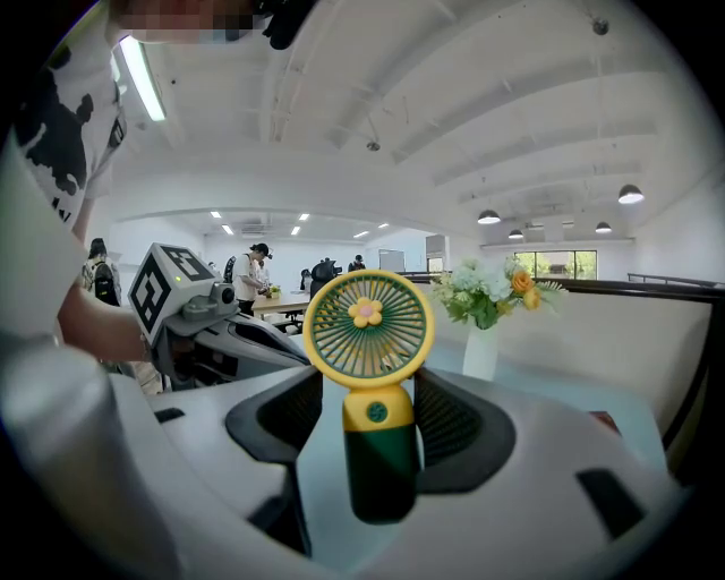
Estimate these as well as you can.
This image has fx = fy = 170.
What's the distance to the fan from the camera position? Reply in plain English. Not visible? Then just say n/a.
Judging by eye, the fan is 0.3 ft from the camera.
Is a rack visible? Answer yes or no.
no
